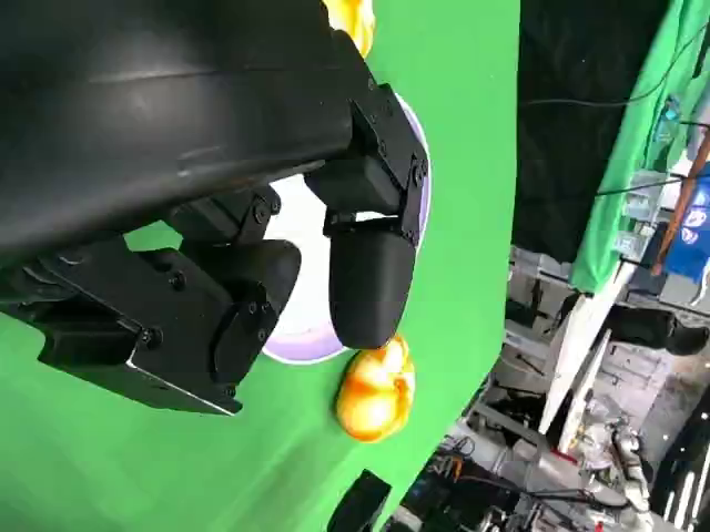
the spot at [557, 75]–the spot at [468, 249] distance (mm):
451
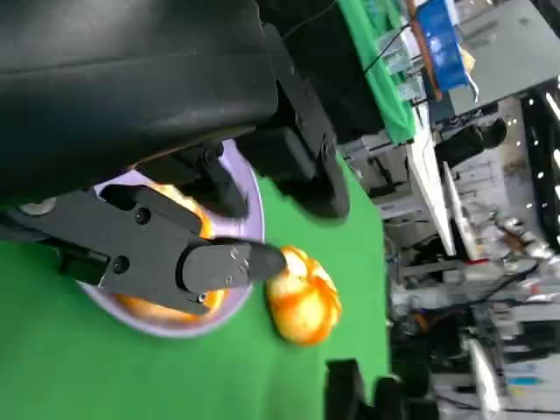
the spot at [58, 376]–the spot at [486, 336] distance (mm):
2511
